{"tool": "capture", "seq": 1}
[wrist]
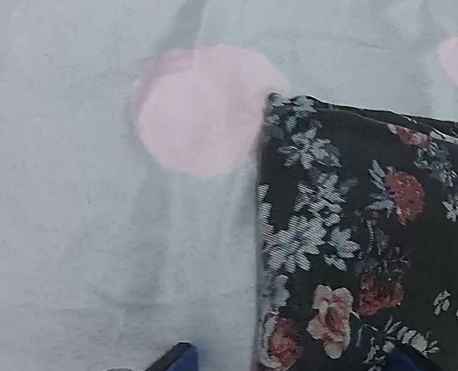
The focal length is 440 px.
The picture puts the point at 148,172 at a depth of 0.171 m.
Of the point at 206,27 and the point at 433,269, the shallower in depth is the point at 433,269.
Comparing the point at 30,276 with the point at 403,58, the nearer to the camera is the point at 30,276.
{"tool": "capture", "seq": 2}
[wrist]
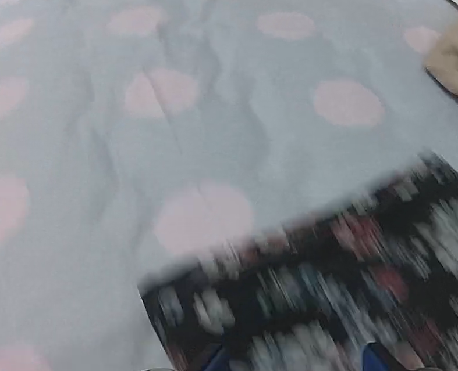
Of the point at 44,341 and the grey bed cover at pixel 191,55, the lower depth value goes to the point at 44,341.
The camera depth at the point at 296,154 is 0.352 m.
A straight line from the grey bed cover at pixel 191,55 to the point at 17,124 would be 0.186 m long.
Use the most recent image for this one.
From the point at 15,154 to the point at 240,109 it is 0.205 m.
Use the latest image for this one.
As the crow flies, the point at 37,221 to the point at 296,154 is 0.212 m.
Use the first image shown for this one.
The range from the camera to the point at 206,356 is 0.142 m.
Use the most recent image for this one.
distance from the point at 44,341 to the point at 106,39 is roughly 0.333 m
